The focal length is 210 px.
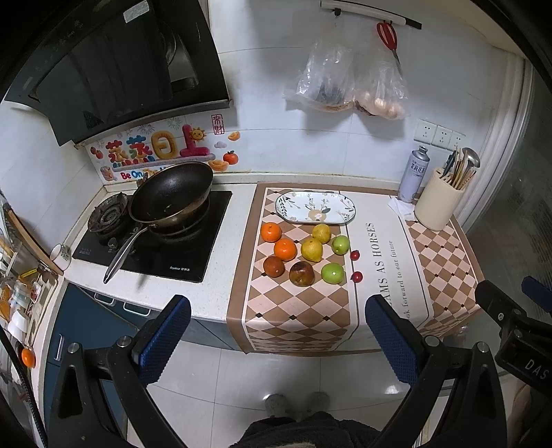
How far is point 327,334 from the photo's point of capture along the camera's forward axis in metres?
0.509

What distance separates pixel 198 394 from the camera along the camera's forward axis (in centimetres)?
91.5

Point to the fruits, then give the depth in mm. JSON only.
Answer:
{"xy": [312, 249], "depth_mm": 574}

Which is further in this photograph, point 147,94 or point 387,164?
point 387,164

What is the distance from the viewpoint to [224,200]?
784 mm

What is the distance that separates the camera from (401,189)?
2.487ft

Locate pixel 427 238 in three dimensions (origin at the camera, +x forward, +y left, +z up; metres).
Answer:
(0.639, -0.551, -0.019)

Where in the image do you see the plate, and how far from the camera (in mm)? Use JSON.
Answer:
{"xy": [316, 207], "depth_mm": 739}

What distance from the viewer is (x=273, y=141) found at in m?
0.724

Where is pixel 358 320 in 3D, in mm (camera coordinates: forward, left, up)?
(477, -204, -219)

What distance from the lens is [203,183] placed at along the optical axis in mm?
683

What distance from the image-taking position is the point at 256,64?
1.641 ft

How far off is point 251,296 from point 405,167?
77.3 centimetres

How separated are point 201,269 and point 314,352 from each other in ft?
1.640

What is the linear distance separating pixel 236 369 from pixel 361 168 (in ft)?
4.013

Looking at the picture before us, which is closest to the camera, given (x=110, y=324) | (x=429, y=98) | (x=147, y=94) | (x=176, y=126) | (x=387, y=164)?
(x=147, y=94)

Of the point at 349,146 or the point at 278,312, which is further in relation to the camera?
the point at 349,146

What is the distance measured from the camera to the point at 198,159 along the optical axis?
79.2cm

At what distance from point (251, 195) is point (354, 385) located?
1.164 metres
